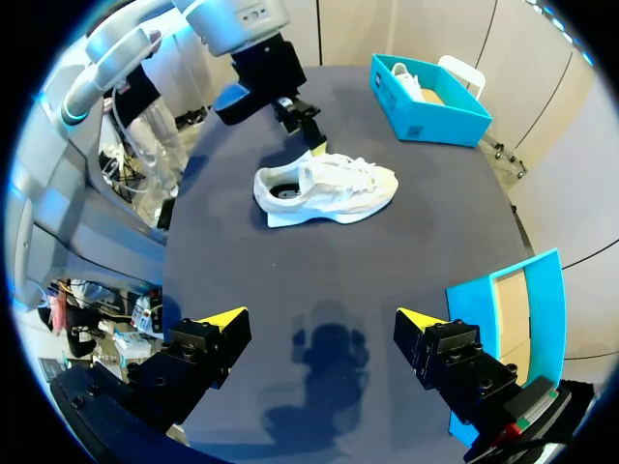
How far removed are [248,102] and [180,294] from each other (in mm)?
416

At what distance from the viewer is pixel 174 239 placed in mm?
418

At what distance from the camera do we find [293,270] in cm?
38.6

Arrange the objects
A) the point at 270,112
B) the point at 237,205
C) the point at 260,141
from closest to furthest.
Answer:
the point at 237,205
the point at 260,141
the point at 270,112

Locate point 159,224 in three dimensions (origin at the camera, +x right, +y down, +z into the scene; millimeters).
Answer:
(-930, -74, 877)

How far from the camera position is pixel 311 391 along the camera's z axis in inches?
11.87

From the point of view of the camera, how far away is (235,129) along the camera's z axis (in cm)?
54.7

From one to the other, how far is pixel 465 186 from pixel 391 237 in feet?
0.947

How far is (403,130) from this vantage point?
1.529 ft

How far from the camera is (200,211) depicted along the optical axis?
442 millimetres

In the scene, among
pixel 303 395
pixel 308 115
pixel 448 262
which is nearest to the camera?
pixel 308 115

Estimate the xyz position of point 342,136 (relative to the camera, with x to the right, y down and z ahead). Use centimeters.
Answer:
(5.3, -27.5, 50.5)

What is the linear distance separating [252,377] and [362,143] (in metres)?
0.604

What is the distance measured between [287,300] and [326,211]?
18.2 cm

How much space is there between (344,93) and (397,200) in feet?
1.548

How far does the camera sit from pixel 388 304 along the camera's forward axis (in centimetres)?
35.5

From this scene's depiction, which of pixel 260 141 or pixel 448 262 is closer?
pixel 448 262

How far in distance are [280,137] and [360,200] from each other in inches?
12.38

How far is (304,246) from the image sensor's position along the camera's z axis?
40.2 cm

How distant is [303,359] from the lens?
0.325 m

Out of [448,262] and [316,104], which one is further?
[316,104]

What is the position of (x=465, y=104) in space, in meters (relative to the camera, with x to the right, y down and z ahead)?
(0.488, -0.457, 0.456)

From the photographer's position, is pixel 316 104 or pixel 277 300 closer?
pixel 277 300
